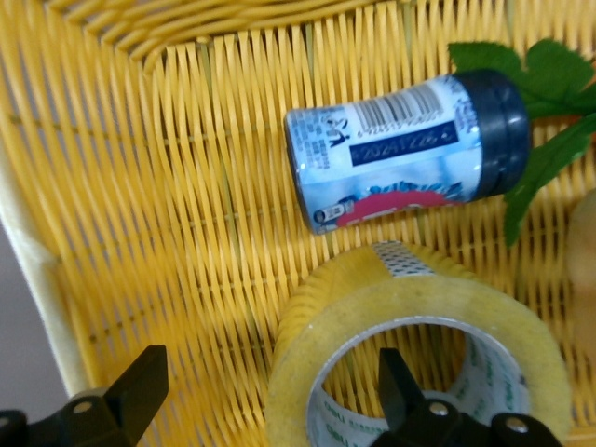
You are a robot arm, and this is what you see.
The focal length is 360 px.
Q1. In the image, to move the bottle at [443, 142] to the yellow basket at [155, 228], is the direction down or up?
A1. down

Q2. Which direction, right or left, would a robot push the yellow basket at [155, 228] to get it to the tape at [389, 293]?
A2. right

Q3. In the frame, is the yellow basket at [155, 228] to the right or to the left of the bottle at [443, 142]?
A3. left

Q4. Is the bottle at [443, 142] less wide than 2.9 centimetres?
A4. no

